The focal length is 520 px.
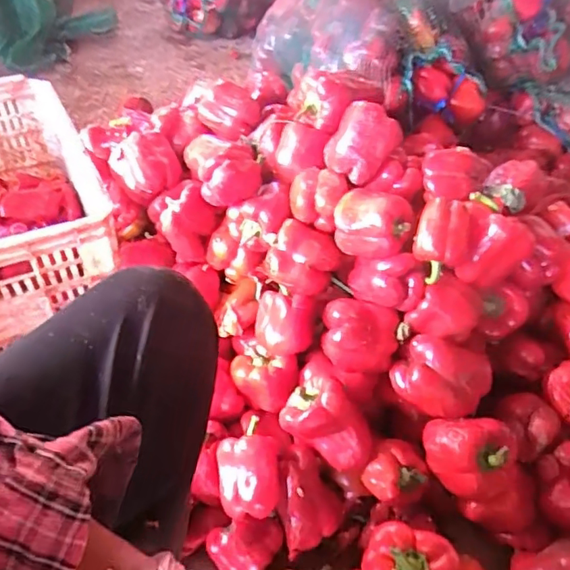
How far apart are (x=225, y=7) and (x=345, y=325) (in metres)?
1.483

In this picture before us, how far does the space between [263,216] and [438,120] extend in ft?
1.889

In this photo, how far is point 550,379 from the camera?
27.15 inches

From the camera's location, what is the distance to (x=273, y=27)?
1297 millimetres

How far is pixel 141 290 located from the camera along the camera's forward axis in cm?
40.8

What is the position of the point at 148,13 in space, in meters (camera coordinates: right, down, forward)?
(-0.544, -1.087, 2.078)

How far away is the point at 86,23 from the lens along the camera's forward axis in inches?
80.40

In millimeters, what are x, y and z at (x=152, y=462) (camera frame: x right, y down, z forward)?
(-107, 144, 423)

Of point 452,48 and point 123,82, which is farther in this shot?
point 123,82

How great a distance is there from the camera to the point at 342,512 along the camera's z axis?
0.710 metres

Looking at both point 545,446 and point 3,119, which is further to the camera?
point 3,119

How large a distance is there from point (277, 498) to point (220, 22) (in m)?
1.671

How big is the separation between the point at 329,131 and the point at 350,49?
40.1 cm

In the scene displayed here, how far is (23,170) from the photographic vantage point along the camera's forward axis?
1071 mm

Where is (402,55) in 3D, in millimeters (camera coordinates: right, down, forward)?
(244, -477, 1082)

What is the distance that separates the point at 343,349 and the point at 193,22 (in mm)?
1567

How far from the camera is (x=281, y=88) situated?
3.499 ft

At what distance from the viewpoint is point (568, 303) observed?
771 millimetres

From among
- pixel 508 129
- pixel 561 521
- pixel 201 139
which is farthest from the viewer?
pixel 508 129

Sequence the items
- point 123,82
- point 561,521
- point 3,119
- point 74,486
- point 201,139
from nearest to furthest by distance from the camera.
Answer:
point 74,486 < point 561,521 < point 201,139 < point 3,119 < point 123,82

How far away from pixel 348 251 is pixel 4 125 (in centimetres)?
78.0

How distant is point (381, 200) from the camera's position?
0.677 meters

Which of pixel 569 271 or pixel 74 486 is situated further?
pixel 569 271
